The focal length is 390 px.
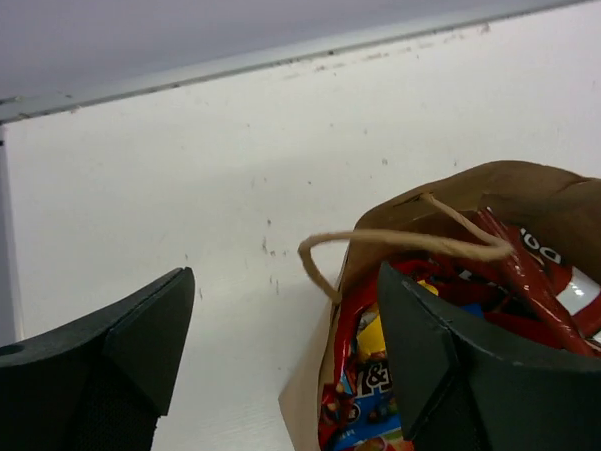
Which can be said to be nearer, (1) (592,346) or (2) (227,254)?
(1) (592,346)

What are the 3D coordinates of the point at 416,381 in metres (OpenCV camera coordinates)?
(0.030, 0.040, 0.099)

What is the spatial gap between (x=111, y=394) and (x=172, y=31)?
0.486 metres

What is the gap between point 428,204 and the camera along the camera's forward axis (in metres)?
0.200

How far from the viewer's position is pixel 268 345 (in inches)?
17.79

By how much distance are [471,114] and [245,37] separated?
31.2 centimetres

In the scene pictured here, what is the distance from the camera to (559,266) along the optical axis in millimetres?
213

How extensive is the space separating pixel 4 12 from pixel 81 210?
0.216 m

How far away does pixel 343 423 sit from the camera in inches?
10.34

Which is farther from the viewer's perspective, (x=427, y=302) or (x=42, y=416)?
(x=427, y=302)

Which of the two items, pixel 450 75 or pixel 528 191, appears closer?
pixel 528 191

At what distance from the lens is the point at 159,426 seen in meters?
0.112

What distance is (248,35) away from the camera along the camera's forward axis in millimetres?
507

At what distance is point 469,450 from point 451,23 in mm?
592

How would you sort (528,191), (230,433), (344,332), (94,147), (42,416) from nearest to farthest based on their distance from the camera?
(42,416) < (528,191) < (344,332) < (230,433) < (94,147)

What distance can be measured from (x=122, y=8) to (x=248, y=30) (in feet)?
0.489

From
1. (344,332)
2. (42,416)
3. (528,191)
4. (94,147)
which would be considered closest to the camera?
(42,416)

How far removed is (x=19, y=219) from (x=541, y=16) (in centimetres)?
73.9

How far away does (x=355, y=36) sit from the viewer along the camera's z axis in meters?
0.531

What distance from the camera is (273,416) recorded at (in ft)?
1.435

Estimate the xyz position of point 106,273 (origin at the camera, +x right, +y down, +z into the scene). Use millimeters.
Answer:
(-233, 58, 467)

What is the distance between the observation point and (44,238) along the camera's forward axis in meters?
0.475

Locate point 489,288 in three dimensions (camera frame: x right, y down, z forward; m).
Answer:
(0.132, 0.044, 0.269)
